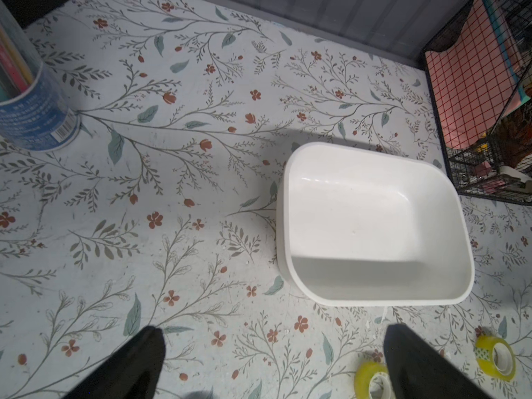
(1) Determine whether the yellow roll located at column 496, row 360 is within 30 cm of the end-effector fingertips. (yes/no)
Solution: No
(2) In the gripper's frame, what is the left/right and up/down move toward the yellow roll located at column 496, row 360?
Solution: 31.8 cm right, then 24.6 cm down
